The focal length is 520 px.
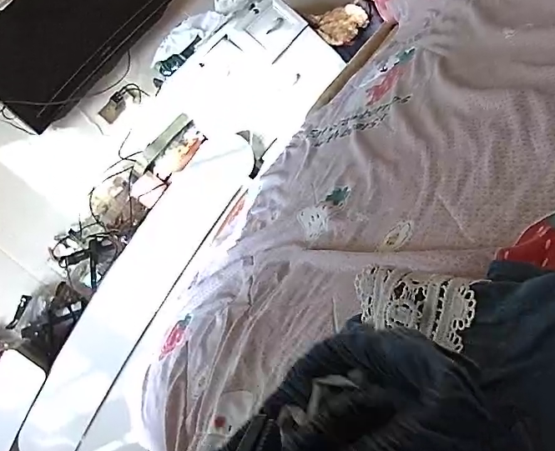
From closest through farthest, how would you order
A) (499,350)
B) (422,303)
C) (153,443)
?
(499,350)
(422,303)
(153,443)

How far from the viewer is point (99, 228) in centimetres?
171.6

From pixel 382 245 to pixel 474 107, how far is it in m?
0.14

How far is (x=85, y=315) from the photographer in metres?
1.45

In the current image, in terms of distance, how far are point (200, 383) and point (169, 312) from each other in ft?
3.46

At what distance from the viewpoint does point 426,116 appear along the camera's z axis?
0.47 m

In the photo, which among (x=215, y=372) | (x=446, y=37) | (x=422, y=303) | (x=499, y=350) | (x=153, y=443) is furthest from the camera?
(x=446, y=37)

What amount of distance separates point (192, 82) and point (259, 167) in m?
0.38

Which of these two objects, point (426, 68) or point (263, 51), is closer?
point (426, 68)

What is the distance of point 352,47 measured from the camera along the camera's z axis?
1868mm

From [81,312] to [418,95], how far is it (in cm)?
134.5

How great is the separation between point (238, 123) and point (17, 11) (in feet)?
3.33

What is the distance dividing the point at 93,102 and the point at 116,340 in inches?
35.41

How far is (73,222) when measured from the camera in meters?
1.75

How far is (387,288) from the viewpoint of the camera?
22.5cm

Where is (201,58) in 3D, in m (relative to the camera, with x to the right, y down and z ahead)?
(-0.281, -0.579, 1.712)

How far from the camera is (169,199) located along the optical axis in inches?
63.24

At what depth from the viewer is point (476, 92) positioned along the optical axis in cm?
40.6

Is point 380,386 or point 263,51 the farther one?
point 263,51

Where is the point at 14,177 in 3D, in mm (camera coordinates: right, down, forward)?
(-969, -201, 1695)

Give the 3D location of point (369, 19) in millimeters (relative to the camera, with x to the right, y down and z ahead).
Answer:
(317, -808, 1859)

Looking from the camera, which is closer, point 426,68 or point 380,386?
point 380,386

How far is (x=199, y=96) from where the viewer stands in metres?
1.71
